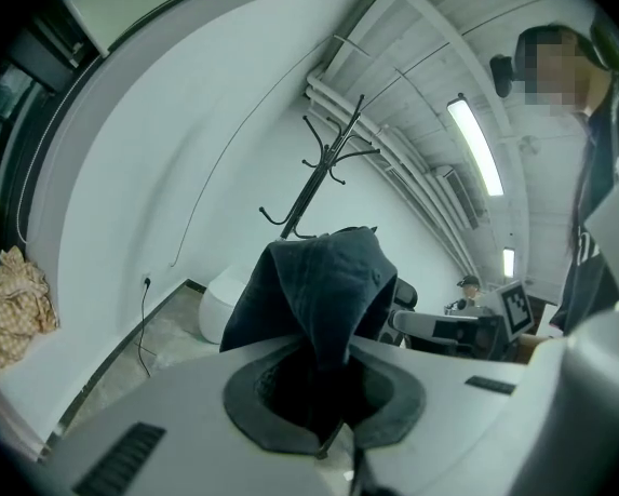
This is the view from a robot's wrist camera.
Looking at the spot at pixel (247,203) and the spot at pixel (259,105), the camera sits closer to the spot at pixel (259,105).
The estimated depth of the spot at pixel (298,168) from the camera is 1.77 metres.
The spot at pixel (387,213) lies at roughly 2.22 metres from the camera.
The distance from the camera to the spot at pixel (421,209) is 2.37 metres.
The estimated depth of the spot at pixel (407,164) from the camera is 1.67 metres.
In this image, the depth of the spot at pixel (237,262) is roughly 1.75 metres.
